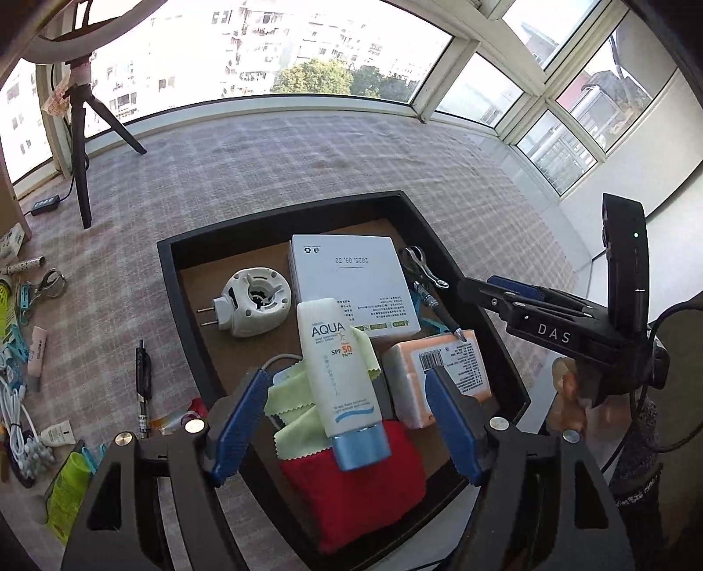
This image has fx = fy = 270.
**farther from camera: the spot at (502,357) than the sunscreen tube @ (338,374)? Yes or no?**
yes

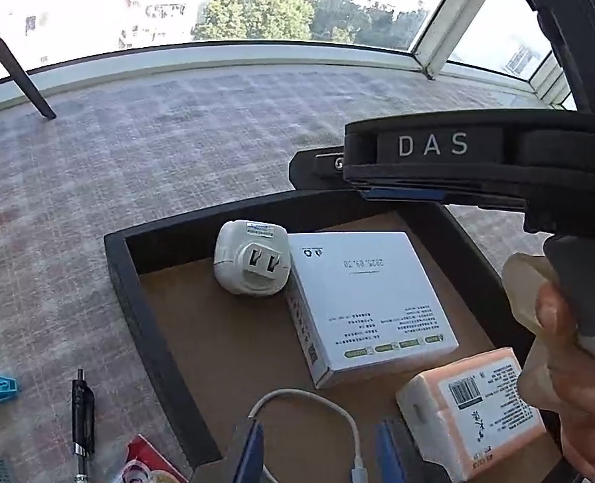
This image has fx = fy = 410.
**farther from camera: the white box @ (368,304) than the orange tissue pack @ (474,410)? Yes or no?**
yes

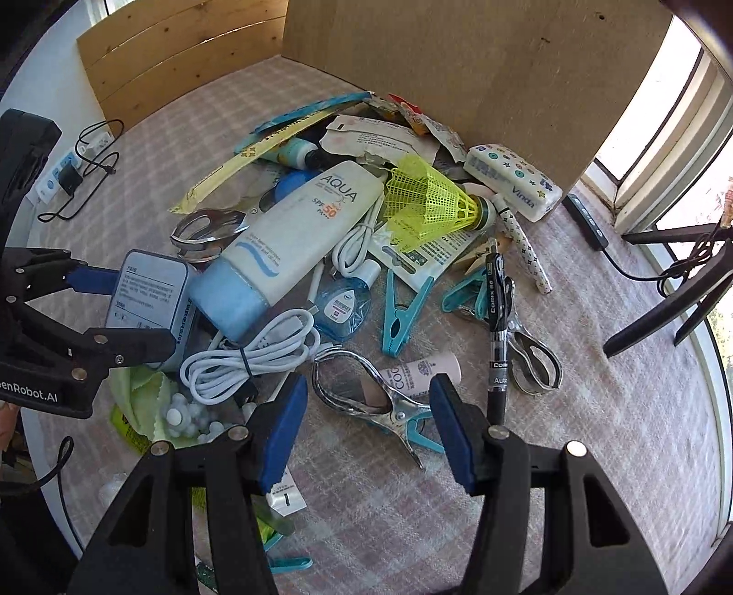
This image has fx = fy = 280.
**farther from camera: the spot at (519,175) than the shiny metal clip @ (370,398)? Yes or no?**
yes

